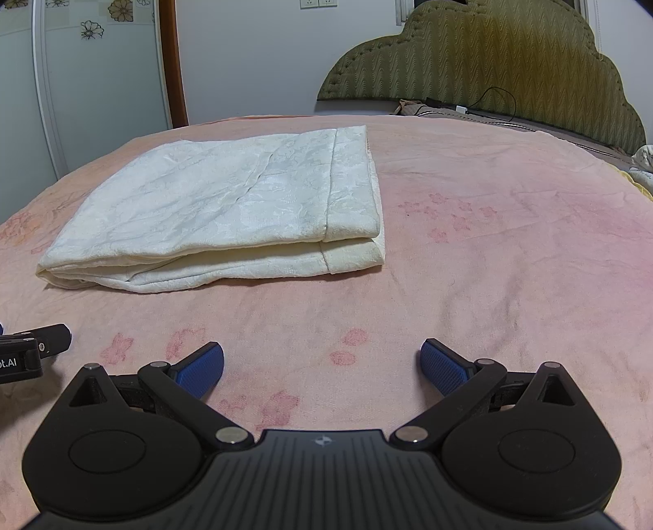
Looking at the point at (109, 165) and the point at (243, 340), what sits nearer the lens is the point at (243, 340).
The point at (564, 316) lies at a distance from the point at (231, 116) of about 158.2 centimetres.
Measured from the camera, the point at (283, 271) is 18.2 centimetres away.
